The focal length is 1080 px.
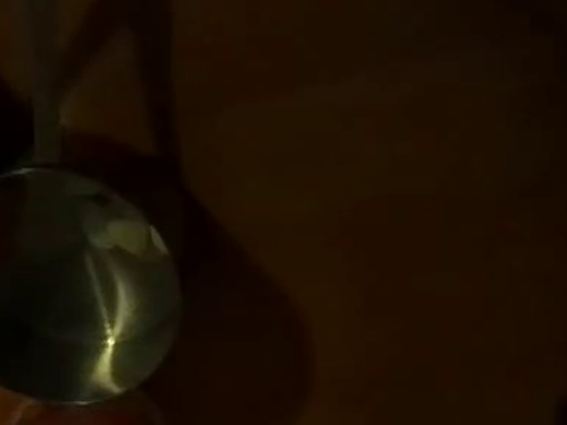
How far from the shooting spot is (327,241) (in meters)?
0.381

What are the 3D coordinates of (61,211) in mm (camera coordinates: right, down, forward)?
(-75, -1, 359)

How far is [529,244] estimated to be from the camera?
376 millimetres

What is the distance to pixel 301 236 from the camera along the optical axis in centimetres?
38.0

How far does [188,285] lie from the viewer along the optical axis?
1.292ft

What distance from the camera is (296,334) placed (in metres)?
0.401

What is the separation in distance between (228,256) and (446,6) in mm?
111

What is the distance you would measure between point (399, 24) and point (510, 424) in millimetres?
162

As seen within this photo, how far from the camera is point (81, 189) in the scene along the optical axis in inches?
13.81

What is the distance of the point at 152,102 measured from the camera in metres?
0.358

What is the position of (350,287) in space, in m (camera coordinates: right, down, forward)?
(0.022, 0.026, 0.389)

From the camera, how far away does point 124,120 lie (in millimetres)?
361

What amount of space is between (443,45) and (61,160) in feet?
0.422

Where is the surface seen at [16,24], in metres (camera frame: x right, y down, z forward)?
(-0.086, -0.061, 0.345)

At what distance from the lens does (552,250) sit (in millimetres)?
377
